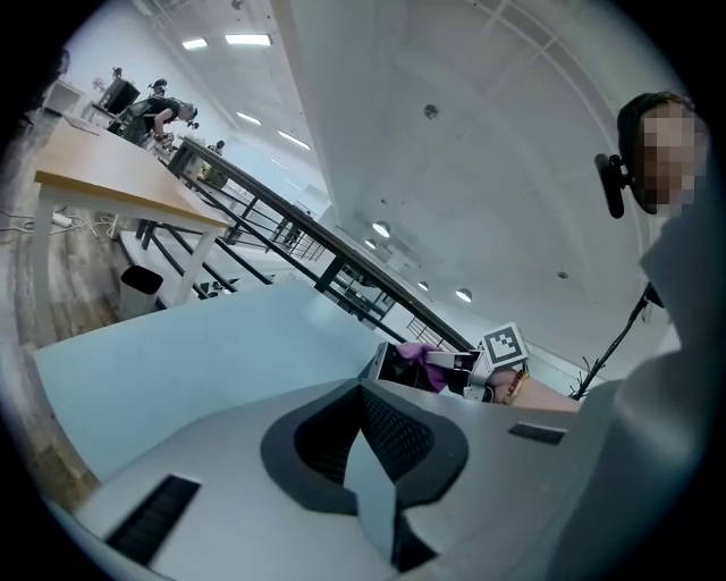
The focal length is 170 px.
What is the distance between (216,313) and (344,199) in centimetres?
540.5

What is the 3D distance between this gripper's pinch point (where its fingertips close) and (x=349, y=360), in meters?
0.347

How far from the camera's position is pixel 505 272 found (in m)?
3.516

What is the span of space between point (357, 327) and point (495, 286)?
510.9cm

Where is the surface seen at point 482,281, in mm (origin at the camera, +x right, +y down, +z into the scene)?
(3510, -258, 4409)

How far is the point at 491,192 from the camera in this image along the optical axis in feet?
7.637

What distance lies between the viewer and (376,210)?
5.000 meters

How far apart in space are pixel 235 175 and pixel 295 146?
202.85 inches

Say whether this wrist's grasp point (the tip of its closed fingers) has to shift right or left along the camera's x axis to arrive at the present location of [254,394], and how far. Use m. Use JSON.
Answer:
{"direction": "left", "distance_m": 0.137}

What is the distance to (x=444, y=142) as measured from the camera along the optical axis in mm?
2107

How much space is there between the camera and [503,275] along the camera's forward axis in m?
3.632

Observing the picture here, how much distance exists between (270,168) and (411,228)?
489.0cm

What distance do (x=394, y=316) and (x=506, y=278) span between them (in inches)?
209.07

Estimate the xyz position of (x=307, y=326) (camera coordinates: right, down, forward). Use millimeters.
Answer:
(-142, 93, 431)

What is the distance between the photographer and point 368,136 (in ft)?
8.161

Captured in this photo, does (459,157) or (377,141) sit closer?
(459,157)

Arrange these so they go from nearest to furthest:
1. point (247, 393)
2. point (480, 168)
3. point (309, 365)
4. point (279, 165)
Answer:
point (247, 393), point (309, 365), point (480, 168), point (279, 165)

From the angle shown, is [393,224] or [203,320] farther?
[393,224]

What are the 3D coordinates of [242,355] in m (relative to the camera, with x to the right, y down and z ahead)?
(-0.167, 0.091, 0.202)

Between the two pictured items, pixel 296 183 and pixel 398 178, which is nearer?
pixel 398 178

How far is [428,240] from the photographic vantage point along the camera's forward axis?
4.660 meters

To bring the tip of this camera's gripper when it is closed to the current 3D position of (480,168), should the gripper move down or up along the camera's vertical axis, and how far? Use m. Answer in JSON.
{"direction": "up", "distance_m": 2.053}

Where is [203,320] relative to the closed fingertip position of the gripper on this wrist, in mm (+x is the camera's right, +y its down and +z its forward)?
(-234, -11, 81)

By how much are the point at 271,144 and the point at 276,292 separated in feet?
21.172

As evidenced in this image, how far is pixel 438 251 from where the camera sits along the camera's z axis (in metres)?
4.807

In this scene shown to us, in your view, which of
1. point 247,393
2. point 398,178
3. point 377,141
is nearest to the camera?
point 247,393

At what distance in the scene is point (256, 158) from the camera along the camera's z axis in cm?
426.1
